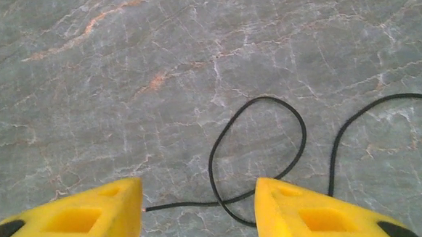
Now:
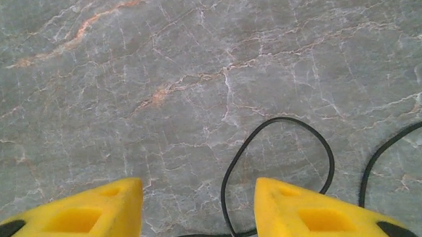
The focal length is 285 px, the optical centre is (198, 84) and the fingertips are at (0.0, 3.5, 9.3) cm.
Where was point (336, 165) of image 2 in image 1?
[310, 138]
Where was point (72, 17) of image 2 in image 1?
[81, 15]
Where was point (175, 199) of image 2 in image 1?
[168, 172]
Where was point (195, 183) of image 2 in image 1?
[186, 158]
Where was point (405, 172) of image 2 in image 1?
[370, 142]
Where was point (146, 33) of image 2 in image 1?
[146, 28]
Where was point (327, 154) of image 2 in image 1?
[301, 128]
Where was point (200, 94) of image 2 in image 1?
[192, 79]
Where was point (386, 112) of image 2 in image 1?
[353, 91]
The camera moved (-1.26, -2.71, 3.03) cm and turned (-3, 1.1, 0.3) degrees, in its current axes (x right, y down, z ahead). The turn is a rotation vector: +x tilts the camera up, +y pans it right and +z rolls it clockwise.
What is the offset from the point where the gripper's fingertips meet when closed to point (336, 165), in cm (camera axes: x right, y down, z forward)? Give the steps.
In image 1: (310, 138)
Lens distortion: small
With the camera's turn undone = (310, 138) rotated by (3, -1.1, -0.3) degrees = (303, 122)
Disparity in y = 122 - 165 = -43 px
Pixels from centre = 122 - 84 = 38 px
Depth = (focal length * move down - pixels from centre * move ahead) / disparity = (285 * (-2.71) - 38 * 3.03) / (-43) = (-772.35 - 115.14) / (-43) = -887.49 / (-43) = 20.6 cm
Right of the camera = (x - centre x) * depth / focal length = (336 - 198) * 20.6 / 285 = 10.0 cm
Down from the camera = (y - centre y) * depth / focal length = (165 - 84) * 20.6 / 285 = 5.9 cm
Offset = (right, down, depth) - fingertips = (10.0, 5.9, 20.6) - (0.0, 3.5, 9.3) = (10.0, 2.4, 11.3) cm
Between the fingers? no
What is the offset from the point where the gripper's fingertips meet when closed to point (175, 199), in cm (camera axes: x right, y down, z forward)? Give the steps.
In image 1: (168, 172)
Lens distortion: small
With the camera's turn undone = (168, 172) rotated by (3, -1.1, -0.3) degrees = (163, 156)
Disparity in y = 156 - 199 = -43 px
Pixels from centre = 156 - 84 = 72 px
Depth = (focal length * move down - pixels from centre * move ahead) / disparity = (285 * (-2.71) - 72 * 3.03) / (-43) = (-772.35 - 218.16) / (-43) = -990.51 / (-43) = 23.0 cm
Right of the camera = (x - centre x) * depth / focal length = (175 - 198) * 23.0 / 285 = -1.9 cm
Down from the camera = (y - centre y) * depth / focal length = (199 - 84) * 23.0 / 285 = 9.3 cm
Offset = (right, down, depth) - fingertips = (-1.9, 9.3, 23.0) - (0.0, 3.5, 9.3) = (-1.9, 5.8, 13.7) cm
Between the fingers? no
